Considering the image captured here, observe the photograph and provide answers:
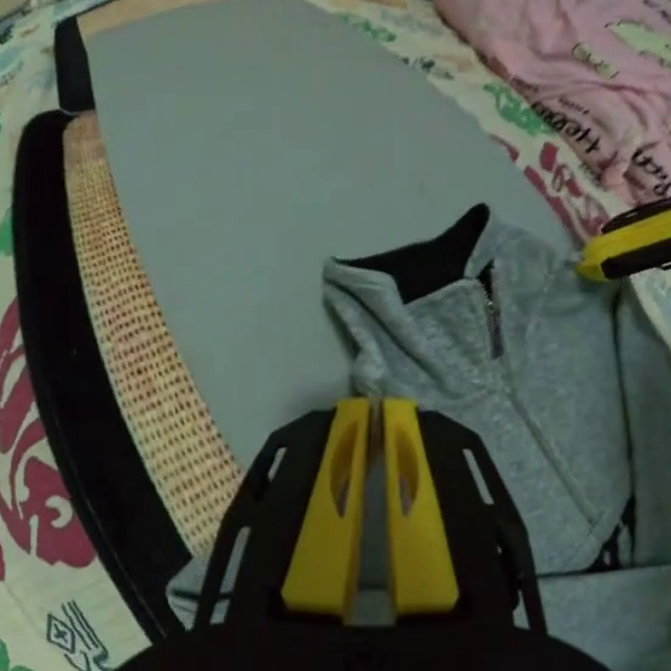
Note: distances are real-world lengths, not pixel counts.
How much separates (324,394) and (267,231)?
0.16 metres

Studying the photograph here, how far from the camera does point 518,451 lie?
25.9 cm

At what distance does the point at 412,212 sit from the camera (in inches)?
14.04

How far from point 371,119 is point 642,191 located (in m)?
0.66

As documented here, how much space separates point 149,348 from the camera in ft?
0.84

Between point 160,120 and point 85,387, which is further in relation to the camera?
point 160,120

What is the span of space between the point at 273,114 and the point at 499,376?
1.353 feet

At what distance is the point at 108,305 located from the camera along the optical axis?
10.43 inches

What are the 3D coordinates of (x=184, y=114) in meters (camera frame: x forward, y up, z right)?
(0.374, 0.291, -0.198)

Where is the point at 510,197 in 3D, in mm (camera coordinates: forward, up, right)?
(416, 199, 234)

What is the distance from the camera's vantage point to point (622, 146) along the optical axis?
488 mm

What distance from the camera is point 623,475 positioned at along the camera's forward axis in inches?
10.73

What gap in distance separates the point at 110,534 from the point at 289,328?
0.21m

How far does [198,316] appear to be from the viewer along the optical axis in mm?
273

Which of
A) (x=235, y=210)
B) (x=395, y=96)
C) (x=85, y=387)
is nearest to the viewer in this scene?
(x=85, y=387)

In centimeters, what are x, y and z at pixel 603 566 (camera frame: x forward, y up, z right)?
(22.6, -23.2, 28.1)

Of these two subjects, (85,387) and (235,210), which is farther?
(235,210)

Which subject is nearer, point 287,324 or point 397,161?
point 287,324

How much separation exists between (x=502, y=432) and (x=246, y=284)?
257mm

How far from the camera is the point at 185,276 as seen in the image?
0.938 feet

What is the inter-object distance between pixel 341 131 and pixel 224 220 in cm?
20.5

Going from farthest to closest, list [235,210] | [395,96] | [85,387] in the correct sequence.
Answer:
[395,96] > [235,210] > [85,387]

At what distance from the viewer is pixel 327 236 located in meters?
0.32
